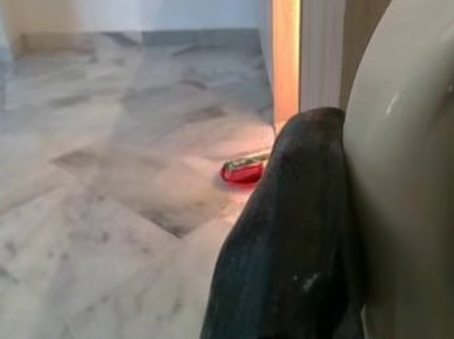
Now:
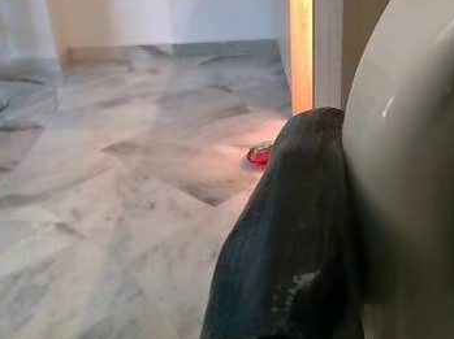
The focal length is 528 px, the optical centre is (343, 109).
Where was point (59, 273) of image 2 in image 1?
out of view
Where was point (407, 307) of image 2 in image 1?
moved
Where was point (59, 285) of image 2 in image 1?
out of view
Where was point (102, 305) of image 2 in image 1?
out of view
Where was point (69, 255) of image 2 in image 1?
out of view
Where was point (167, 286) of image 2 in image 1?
out of view
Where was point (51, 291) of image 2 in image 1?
out of view
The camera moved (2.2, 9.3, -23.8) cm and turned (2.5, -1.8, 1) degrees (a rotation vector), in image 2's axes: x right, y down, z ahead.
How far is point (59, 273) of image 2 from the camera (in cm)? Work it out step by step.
In image 1: out of view, so can't triangulate
Estimated depth ≈ 122.6 cm
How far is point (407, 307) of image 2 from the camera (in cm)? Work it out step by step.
In image 1: it moved, so can't triangulate
Estimated depth ≈ 7.7 cm
